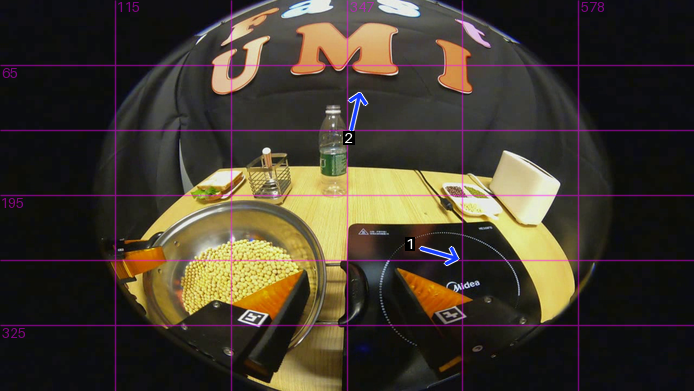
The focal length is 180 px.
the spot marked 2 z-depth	475 millimeters
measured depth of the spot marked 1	193 millimeters
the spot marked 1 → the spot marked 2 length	576 millimeters
